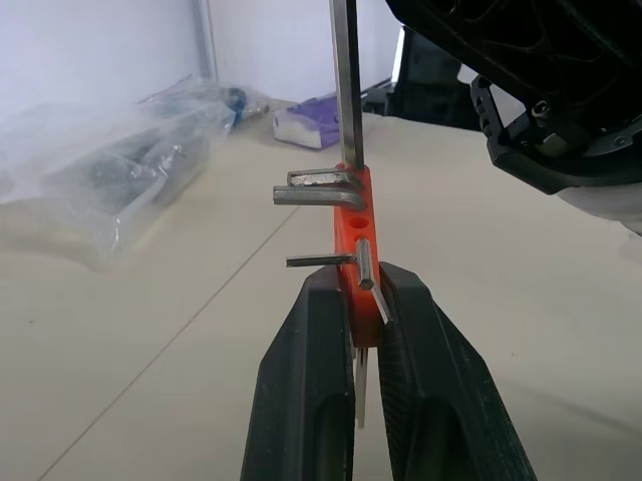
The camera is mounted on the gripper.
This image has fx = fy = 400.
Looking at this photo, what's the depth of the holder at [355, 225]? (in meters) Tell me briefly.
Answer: The holder at [355, 225] lies at roughly 0.093 m from the camera.
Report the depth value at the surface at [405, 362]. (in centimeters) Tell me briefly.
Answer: The estimated depth of the surface at [405, 362] from the camera is 6.4 cm.
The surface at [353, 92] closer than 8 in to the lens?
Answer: Yes.
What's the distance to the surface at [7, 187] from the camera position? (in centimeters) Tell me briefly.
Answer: The surface at [7, 187] appears at a camera distance of 36.7 cm.
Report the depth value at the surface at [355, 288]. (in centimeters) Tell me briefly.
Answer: The range from the camera to the surface at [355, 288] is 7.9 cm.
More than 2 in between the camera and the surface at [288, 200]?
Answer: Yes.
